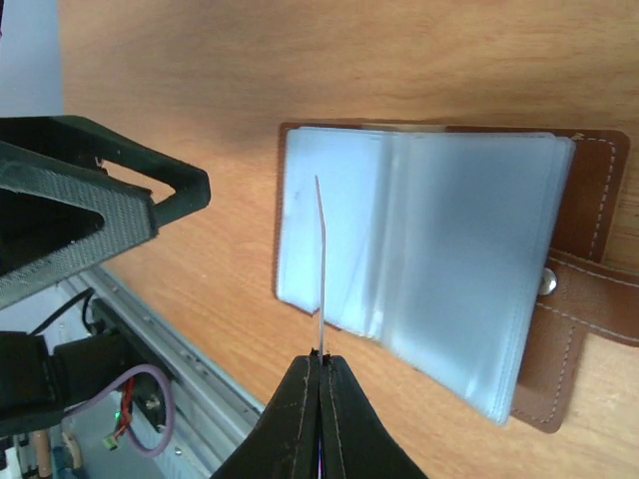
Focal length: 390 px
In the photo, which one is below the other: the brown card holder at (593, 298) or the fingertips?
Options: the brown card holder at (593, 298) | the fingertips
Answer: the fingertips
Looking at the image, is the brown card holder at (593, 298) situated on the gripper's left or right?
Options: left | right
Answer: right
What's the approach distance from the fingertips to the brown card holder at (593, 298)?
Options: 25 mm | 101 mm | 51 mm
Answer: 25 mm
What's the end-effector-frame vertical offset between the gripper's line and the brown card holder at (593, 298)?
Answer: up by 5 mm
